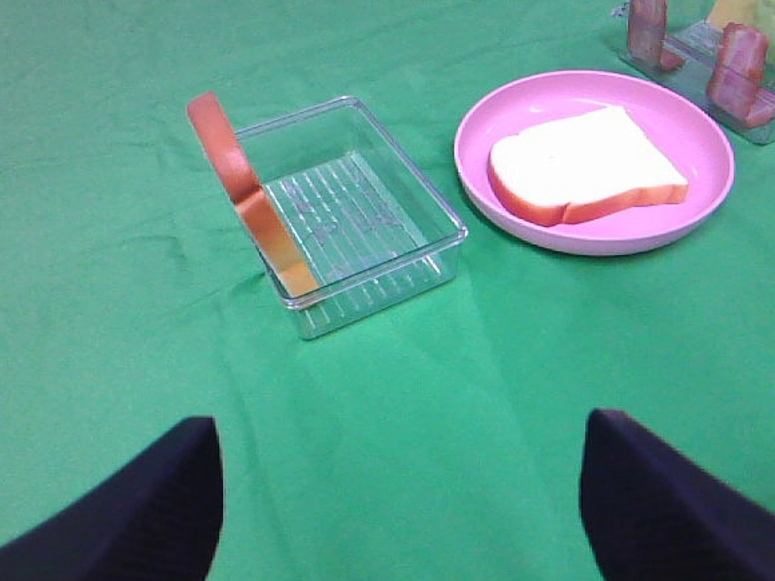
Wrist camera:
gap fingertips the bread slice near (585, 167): 43 cm.
